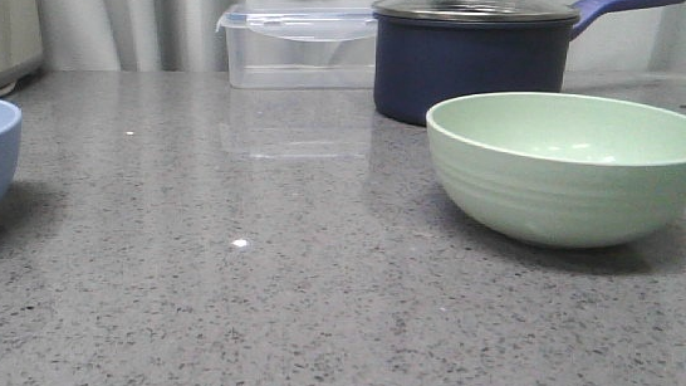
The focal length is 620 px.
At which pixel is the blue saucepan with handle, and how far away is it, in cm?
(456, 39), 47.3 cm
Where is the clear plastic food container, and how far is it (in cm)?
(310, 45), 81.5 cm
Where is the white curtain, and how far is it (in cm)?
(113, 0), 78.9 cm
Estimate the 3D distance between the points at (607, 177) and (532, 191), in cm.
2.9
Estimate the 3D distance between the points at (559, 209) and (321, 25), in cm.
41.0
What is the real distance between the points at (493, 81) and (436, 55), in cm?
4.8
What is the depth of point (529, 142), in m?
0.374
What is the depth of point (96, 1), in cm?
72.5
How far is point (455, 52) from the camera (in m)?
0.477
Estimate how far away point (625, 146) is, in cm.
34.6
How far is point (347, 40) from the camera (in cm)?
76.5
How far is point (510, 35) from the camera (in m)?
0.467
